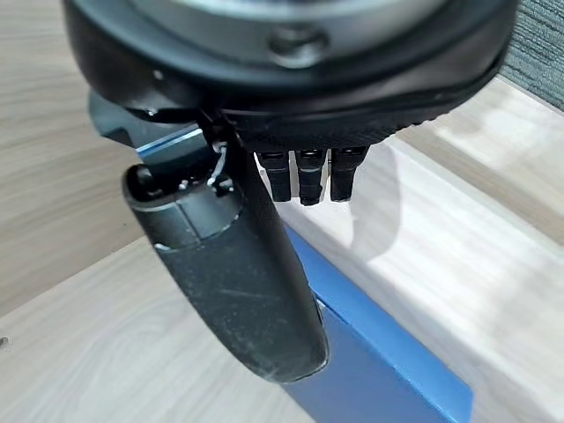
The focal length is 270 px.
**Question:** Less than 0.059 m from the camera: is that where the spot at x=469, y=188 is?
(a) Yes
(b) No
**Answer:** b

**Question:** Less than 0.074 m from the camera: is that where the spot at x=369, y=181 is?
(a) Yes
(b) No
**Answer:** b

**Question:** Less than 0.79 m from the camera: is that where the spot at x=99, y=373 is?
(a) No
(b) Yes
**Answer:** b

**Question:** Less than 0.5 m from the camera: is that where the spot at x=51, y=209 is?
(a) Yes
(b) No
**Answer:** a

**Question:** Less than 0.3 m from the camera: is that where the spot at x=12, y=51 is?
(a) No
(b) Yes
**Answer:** b

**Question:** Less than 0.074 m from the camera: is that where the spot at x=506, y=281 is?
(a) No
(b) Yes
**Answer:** a

